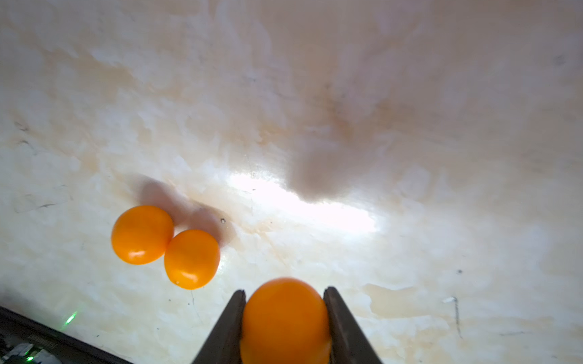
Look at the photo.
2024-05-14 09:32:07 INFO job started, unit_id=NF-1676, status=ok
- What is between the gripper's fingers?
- A round orange object is between the gripper's fingers.
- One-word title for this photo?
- Gripping
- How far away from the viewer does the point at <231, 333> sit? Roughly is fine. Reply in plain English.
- The camera is separated from the point at <231, 333> by 7 centimeters.
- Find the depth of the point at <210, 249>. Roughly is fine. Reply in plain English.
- The depth of the point at <210, 249> is 14 centimeters.
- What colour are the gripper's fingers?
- The gripper's fingers are black.
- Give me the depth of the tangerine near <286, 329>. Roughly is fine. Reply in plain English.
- Relative to the camera, the tangerine near <286, 329> sits at a depth of 7 centimeters.
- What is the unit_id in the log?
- NF-1676
